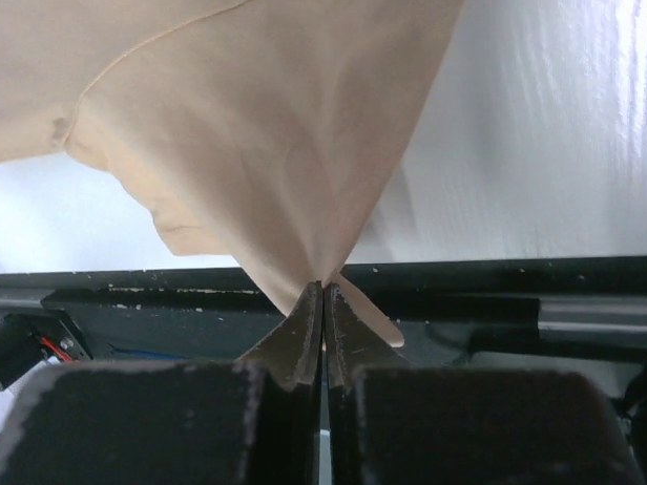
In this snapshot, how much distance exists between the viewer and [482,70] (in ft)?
0.51

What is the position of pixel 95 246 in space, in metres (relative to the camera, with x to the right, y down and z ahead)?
(-0.195, 0.003, 0.345)

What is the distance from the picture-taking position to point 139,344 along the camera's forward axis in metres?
0.40

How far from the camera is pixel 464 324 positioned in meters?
0.21

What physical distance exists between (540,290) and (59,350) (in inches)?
19.97

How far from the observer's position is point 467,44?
0.15 meters

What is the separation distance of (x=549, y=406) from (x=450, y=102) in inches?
6.14

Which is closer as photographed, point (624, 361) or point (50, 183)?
point (624, 361)

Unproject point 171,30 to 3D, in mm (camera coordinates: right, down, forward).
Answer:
(-75, -105, 199)

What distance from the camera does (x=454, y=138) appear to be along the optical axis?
17.3 centimetres

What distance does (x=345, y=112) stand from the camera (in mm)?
188

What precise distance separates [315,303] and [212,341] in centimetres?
24.4

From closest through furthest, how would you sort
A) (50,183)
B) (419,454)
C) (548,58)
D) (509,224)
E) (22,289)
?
(419,454) → (548,58) → (509,224) → (50,183) → (22,289)

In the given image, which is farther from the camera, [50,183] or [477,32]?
[50,183]

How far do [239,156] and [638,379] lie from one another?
0.22m

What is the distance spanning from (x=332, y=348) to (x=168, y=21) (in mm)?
188

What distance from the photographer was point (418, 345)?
0.23 metres

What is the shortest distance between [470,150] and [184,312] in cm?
25.4

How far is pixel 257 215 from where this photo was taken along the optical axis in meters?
0.21

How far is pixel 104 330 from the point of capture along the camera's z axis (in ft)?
1.36

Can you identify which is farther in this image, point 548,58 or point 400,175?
point 400,175

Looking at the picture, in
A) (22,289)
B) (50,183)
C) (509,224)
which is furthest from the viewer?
(22,289)

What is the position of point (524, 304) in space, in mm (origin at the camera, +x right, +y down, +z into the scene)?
(103, 32, 206)
